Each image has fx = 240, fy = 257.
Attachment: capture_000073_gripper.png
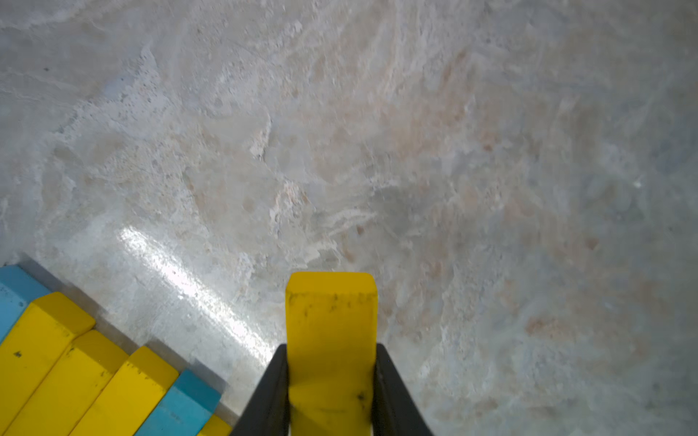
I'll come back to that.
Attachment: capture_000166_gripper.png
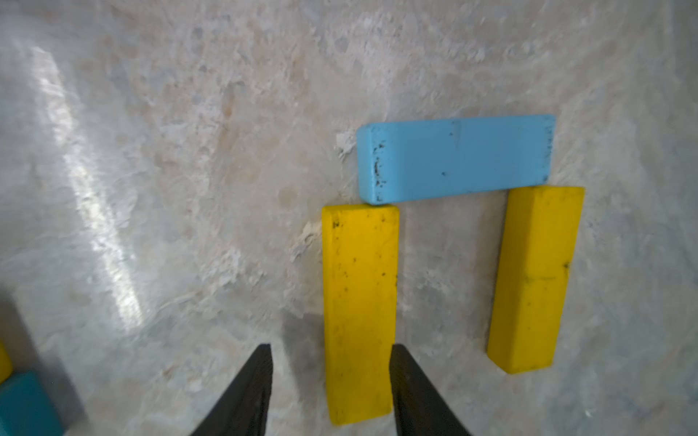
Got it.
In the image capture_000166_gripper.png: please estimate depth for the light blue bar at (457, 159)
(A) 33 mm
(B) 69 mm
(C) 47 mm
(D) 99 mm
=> D
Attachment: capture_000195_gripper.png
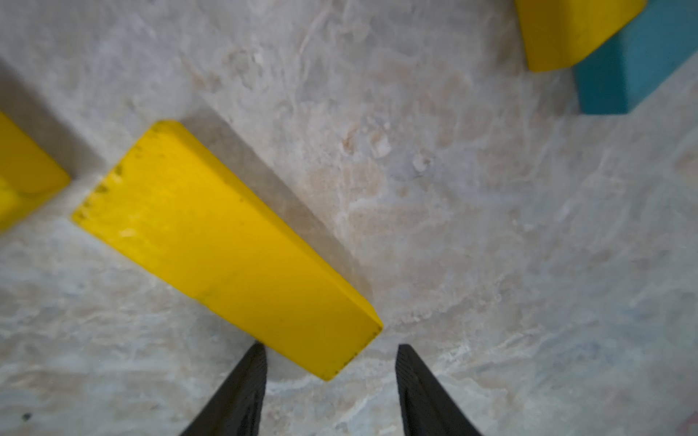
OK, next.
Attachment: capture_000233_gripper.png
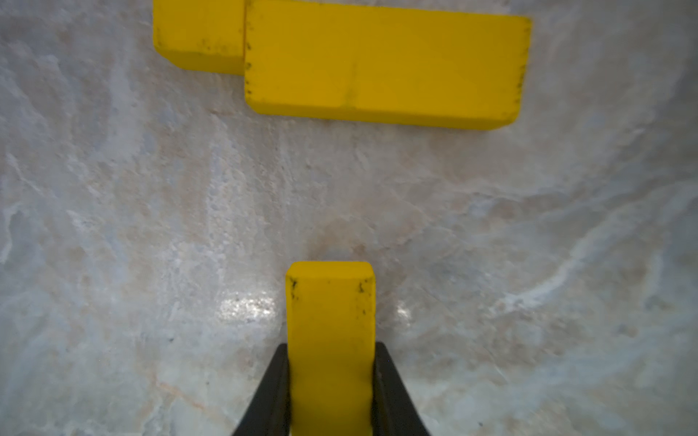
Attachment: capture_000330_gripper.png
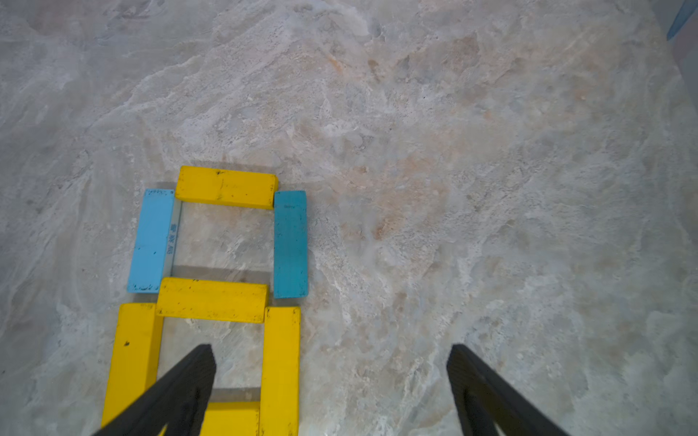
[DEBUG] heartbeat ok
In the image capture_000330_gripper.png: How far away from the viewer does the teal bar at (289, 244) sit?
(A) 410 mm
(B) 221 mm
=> B
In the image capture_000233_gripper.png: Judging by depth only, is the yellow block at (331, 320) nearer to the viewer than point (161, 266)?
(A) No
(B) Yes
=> B
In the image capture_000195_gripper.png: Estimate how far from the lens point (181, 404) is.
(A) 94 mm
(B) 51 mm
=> A
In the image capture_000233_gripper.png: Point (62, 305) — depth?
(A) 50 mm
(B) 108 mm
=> B
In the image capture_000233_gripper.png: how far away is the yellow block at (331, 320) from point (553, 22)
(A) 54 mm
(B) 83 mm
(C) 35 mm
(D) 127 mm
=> D
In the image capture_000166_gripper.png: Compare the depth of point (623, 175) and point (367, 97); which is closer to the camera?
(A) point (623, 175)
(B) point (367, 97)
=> B
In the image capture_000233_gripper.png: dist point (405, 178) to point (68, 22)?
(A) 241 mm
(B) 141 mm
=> B
